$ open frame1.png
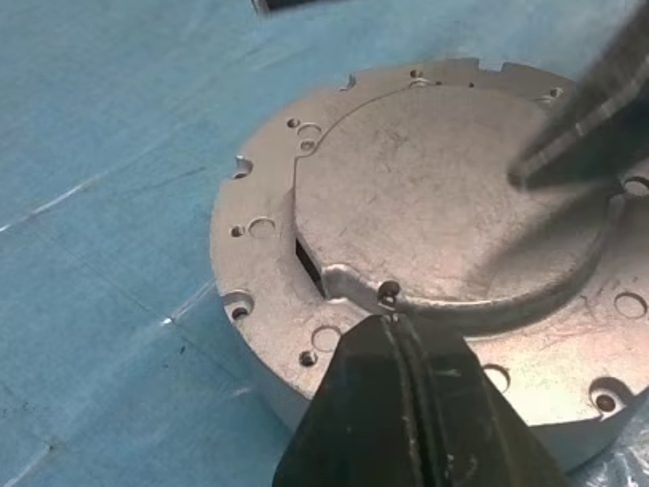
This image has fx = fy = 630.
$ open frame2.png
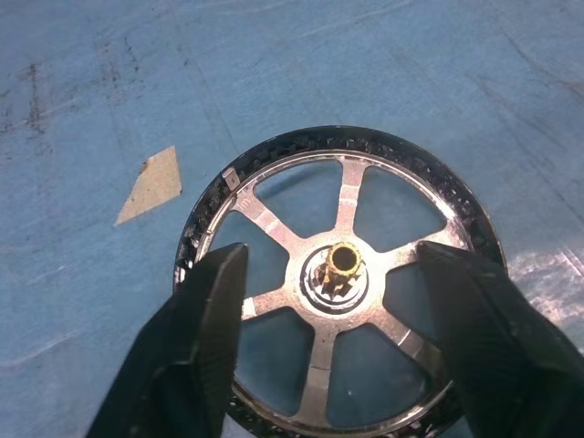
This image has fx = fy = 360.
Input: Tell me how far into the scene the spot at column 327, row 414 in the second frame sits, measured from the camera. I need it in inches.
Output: The scene depth at the spot at column 327, row 414 in the second frame is 4.1 inches.
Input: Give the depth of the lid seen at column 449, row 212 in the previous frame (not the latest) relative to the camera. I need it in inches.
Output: The lid seen at column 449, row 212 in the previous frame (not the latest) is at a depth of 4.4 inches.
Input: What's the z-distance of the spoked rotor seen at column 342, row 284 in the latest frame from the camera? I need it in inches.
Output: The spoked rotor seen at column 342, row 284 in the latest frame is at a depth of 4.4 inches.
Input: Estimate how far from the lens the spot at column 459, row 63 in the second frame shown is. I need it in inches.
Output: The camera is separated from the spot at column 459, row 63 in the second frame shown by 6.3 inches.
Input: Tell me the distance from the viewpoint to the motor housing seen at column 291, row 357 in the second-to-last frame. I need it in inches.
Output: Measured from the camera, the motor housing seen at column 291, row 357 in the second-to-last frame is 4.0 inches away.
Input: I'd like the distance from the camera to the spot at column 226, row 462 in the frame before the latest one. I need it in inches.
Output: From where the picture was taken, the spot at column 226, row 462 in the frame before the latest one is about 5.0 inches away.
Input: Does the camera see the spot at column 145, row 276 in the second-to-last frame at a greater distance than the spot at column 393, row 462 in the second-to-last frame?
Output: Yes.
